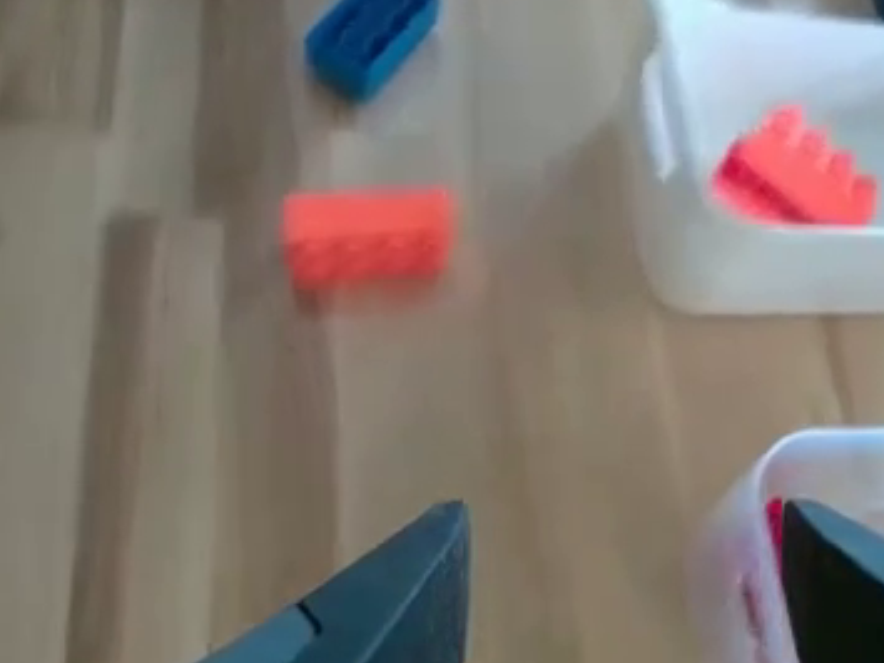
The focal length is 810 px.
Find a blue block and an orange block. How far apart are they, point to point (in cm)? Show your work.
Blue block: pixel (374, 28), depth ≈ 35.9 cm
Orange block: pixel (369, 233), depth ≈ 31.2 cm
Offset in the image plane ≈ 10.2 cm
Depth offset = 35.9 - 31.2 = 4.7 cm
Total distance = sqrt(offset in the image plane^2 + depth offset^2) = sqrt(10.2^2 + 4.7^2) = 11.2 cm
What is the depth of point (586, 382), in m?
0.344
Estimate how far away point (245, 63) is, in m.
0.360
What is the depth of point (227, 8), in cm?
37.0
